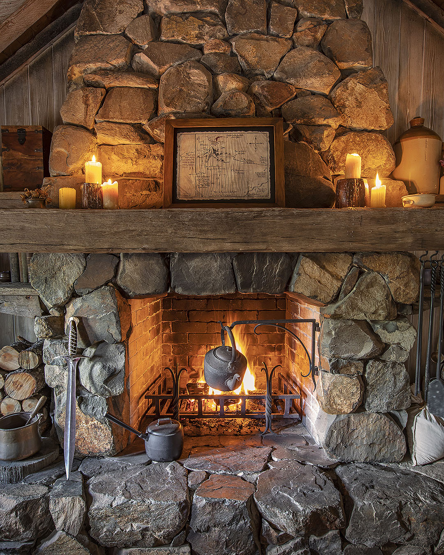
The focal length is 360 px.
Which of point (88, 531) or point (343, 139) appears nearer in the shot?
point (88, 531)

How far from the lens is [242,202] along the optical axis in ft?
5.61

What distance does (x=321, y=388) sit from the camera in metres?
1.72

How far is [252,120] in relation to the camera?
1763 mm

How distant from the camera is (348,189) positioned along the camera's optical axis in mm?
1636

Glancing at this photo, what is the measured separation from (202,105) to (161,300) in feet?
4.18

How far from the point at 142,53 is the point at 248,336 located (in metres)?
1.78

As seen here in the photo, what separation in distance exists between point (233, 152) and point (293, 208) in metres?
0.43

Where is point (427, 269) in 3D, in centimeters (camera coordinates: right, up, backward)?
(97, 4, -169)

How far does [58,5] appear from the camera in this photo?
2.01 meters

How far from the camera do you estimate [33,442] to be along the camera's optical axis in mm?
1666

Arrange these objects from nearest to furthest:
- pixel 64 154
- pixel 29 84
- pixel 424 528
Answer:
pixel 424 528 < pixel 64 154 < pixel 29 84

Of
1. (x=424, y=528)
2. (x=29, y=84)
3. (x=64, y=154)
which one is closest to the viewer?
(x=424, y=528)

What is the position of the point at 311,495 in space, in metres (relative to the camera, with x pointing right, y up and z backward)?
(0.37, -0.90, -1.47)

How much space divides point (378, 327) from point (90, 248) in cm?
136

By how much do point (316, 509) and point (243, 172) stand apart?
4.91ft

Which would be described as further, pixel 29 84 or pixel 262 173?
pixel 29 84

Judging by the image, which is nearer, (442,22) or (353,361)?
(353,361)

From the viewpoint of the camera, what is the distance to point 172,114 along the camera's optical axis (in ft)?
6.06

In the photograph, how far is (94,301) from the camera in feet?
5.47

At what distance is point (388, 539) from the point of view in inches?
57.5

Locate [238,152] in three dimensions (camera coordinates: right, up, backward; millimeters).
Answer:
(80, 616, -1766)

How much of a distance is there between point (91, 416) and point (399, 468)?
1.46 meters
